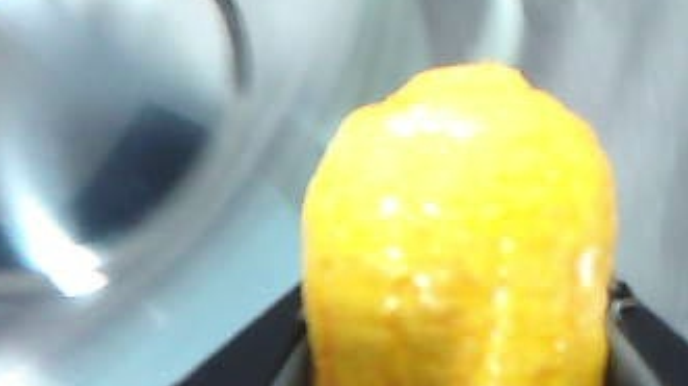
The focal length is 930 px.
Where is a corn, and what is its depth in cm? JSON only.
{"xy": [462, 198], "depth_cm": 9.5}
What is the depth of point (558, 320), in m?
0.10
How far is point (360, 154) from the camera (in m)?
0.10
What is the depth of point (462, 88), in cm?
10.6
